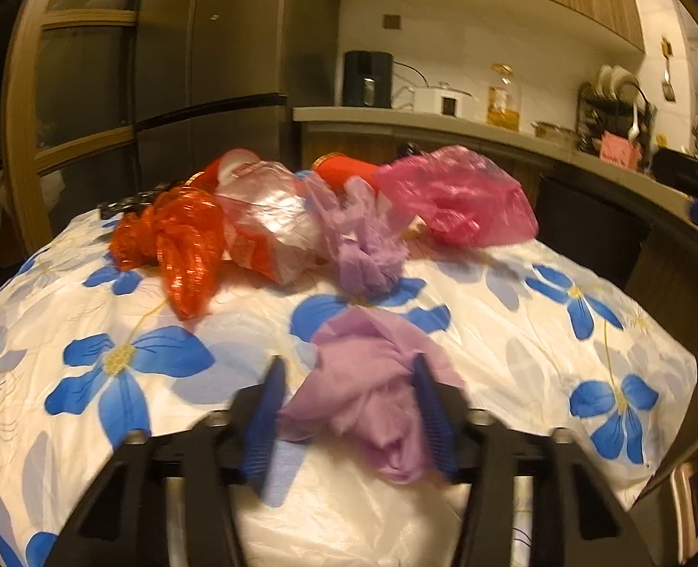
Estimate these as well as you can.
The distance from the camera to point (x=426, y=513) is 78 mm.
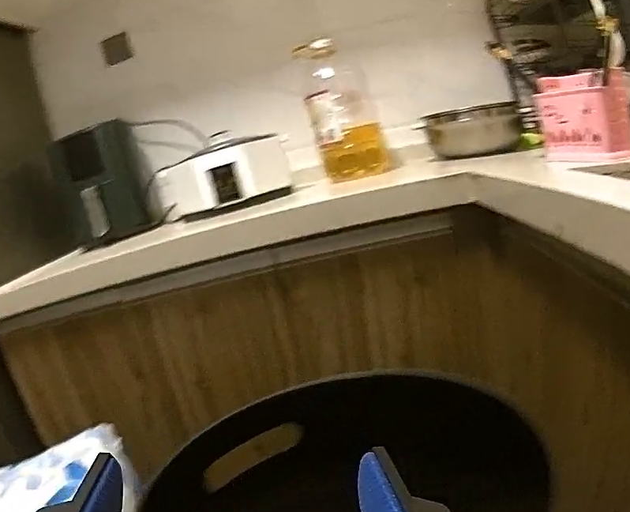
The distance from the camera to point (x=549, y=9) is 971 mm.
